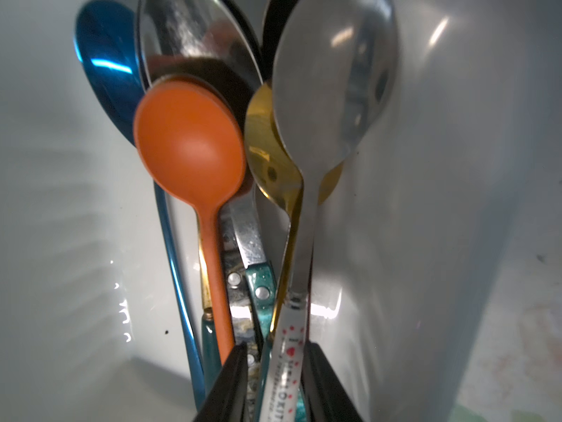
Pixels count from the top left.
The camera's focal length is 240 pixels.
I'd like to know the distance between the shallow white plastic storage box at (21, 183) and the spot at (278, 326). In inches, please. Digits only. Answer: 4
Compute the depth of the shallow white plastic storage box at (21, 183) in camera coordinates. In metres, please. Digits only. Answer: 0.09
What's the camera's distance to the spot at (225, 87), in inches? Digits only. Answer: 3
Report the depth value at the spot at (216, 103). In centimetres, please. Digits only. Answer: 8
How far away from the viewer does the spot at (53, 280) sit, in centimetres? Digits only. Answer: 11
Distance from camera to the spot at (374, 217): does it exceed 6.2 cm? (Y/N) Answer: Y
